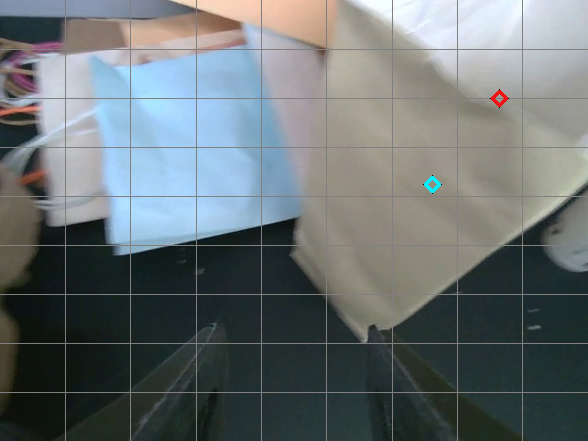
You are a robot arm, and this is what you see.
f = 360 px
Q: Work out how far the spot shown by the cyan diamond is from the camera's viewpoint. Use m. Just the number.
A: 0.151
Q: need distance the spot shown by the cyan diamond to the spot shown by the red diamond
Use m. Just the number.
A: 0.221
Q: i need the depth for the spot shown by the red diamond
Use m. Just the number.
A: 0.311
